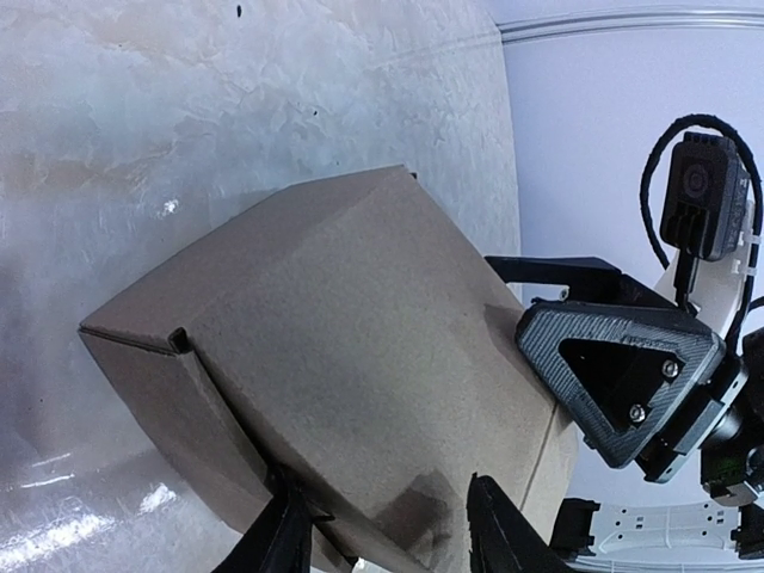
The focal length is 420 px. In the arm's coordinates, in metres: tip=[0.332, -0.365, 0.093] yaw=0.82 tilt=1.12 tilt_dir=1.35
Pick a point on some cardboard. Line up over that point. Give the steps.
Cardboard: at (327, 337)
Spot straight below the gripper: (388, 495)
Offset right in the picture ≈ -0.005 m
Offset up in the picture ≈ 0.039 m
Picture right, in the arm's axes = (cos(yaw), sin(yaw)) = (cos(0.82), sin(0.82)) = (0.682, 0.731)
Picture up, in the arm's axes = (-sin(yaw), cos(yaw)) = (-0.731, 0.682)
Move = offset right × picture right + offset up × picture up = -0.005 × (0.682, 0.731) + 0.039 × (-0.731, 0.682) = (-0.032, 0.023) m
Target = tip + move = (0.332, -0.365) + (-0.032, 0.023) = (0.300, -0.342) m
Distance to move = √((-0.032)² + 0.023²) = 0.039 m
Already lined up (within 0.02 m)? 0.039 ≥ 0.02, so no
